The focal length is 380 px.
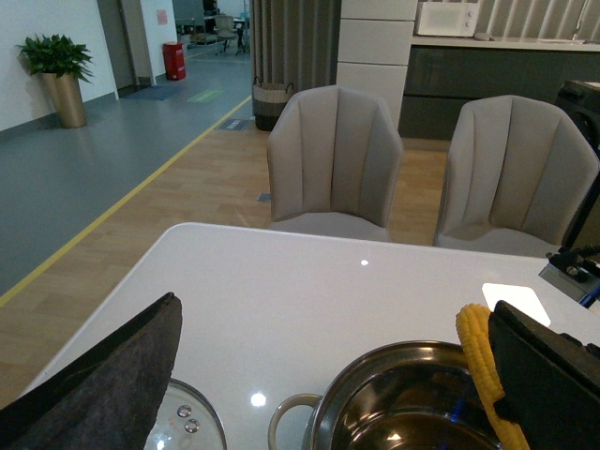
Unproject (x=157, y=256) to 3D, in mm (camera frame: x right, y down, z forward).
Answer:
(-286, 51, 752)

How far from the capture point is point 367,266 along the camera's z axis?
2.383ft

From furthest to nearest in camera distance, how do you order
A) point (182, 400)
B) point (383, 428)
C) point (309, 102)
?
point (309, 102)
point (182, 400)
point (383, 428)

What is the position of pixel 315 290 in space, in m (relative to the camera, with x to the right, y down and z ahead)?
(0.029, 0.105, 0.667)

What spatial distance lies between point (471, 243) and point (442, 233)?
0.106 m

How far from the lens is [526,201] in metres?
1.294

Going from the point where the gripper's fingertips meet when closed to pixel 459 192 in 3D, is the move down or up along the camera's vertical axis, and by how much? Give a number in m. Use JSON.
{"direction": "up", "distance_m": 0.155}

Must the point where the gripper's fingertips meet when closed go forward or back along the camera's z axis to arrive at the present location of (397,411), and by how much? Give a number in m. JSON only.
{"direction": "forward", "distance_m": 0.274}

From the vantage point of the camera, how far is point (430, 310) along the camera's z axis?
622mm

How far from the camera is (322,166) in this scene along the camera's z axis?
138.0cm

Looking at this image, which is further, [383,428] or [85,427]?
[383,428]

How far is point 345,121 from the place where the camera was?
1281 mm

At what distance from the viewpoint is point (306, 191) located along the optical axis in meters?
1.438

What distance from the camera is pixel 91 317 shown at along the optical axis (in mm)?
597

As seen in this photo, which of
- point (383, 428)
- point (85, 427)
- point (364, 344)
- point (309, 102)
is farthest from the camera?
point (309, 102)

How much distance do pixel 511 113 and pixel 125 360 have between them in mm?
1395

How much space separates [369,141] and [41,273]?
1783 millimetres

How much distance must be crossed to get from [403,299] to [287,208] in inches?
34.12

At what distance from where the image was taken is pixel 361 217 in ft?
4.792

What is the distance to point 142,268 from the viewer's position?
0.717m

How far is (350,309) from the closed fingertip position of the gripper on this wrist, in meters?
0.540

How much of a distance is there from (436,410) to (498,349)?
339 millimetres

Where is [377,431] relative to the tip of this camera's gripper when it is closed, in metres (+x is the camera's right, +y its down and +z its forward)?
(0.068, 0.177, 0.267)

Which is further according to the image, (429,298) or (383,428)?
(429,298)

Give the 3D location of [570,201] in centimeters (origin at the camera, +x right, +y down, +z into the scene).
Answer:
(87.1, -9.6, 119.2)

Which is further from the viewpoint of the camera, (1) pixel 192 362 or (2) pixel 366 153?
(2) pixel 366 153

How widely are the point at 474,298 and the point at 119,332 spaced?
0.669 metres
